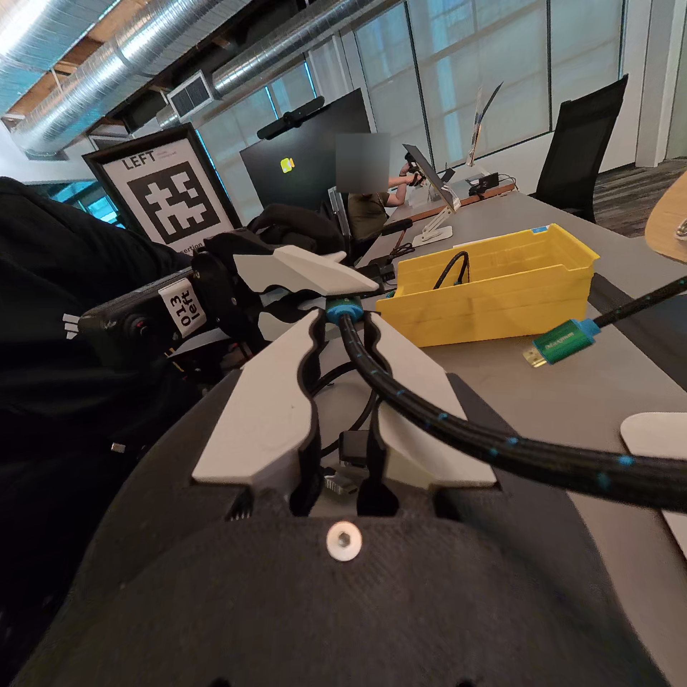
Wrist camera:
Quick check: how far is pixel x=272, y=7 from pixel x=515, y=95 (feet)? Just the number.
10.8
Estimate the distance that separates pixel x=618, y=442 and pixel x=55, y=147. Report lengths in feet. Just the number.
19.4
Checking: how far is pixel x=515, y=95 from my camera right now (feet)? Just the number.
12.5
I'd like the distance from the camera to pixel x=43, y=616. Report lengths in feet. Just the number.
1.0
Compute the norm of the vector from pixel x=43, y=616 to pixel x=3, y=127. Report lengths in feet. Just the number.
18.5
